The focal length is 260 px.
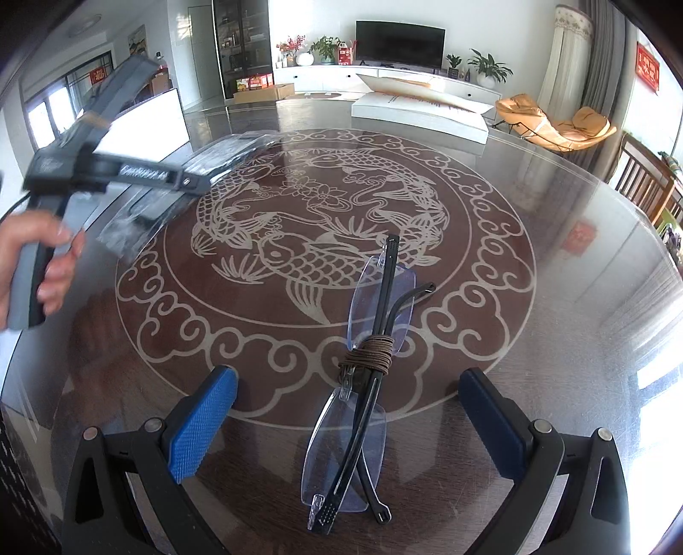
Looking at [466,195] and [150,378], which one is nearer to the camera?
[150,378]

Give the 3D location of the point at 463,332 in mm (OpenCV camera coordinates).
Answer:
(66, 23, 138)

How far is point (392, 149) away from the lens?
0.916 feet

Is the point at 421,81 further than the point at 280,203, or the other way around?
the point at 421,81

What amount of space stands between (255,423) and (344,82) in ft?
10.367

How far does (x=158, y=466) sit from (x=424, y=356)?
0.412 feet

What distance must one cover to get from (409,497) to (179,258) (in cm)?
21.5

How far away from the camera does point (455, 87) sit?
1893 mm

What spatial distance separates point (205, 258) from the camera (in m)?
0.172

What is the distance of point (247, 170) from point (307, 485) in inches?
11.27

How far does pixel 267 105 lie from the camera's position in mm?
455

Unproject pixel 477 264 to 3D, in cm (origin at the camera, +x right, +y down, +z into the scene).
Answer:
(9.2, -2.0, 16.9)

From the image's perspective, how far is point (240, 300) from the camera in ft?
0.496

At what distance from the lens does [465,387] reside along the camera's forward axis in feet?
0.348

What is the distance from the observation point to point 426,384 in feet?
0.398

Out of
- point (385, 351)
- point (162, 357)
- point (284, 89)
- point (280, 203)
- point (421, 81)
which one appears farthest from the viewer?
point (284, 89)

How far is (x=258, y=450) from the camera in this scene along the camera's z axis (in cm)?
10.1

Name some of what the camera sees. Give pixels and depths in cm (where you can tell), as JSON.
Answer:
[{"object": "table", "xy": [555, 239], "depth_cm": 19.2}, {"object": "folded glasses", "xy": [363, 384]}]
